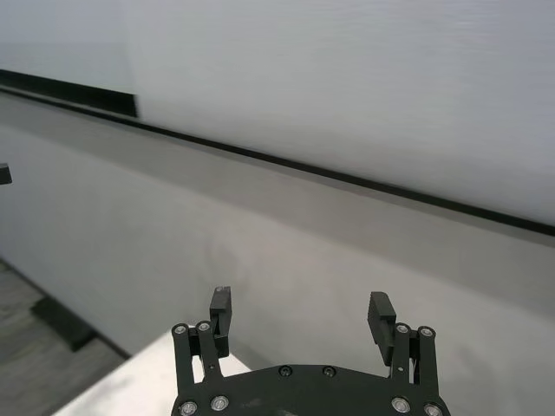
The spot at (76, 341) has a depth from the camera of 1.415 meters.
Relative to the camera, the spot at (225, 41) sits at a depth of 0.506 meters.
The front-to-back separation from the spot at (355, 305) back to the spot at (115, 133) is 0.277 meters.
